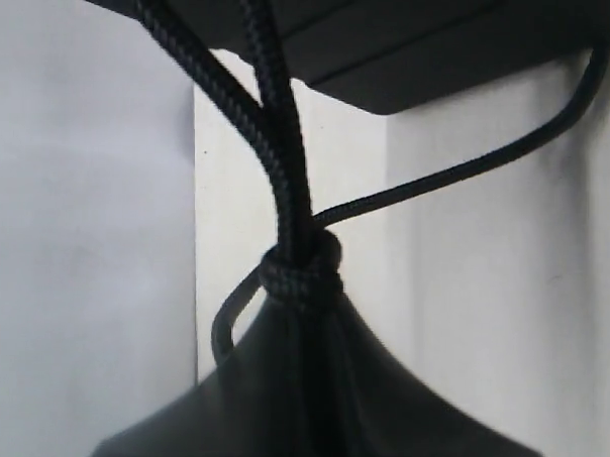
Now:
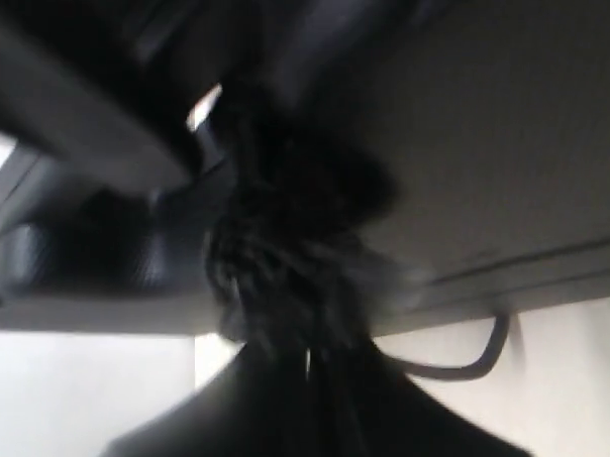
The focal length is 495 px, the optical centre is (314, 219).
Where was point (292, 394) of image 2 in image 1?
on the gripper
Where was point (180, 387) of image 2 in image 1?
[176, 209]
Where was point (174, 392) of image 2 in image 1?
[169, 213]
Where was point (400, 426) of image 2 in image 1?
on the gripper
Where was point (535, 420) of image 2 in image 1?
out of view
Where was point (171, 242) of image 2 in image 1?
out of view
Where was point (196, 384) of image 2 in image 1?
[193, 209]
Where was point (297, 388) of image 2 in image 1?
on the gripper
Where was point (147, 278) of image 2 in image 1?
out of view
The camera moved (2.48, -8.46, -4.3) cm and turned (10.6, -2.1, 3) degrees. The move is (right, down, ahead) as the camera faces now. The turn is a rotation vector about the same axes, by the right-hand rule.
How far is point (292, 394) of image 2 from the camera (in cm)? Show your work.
Same point in image 1: it moves with the camera, so can't triangulate
Depth by eye ≈ 7.1 cm
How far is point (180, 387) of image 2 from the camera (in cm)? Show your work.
Same point in image 1: (176, 209)
Lens distortion: small
With the camera's turn undone = (176, 209) rotated by (-10.6, 2.1, -3) degrees = (196, 308)
Parallax in y = 308 - 387 = -79 px
Pixels from centre = 308 - 219 = 89 px
Depth = (focal length · move down - pixels from centre · move ahead) / parallax = (495 · (-8.46) - 89 · (-4.3)) / (-79) = (-4187.7 - (-382.7)) / (-79) = -3805 / (-79) = 48.2 cm
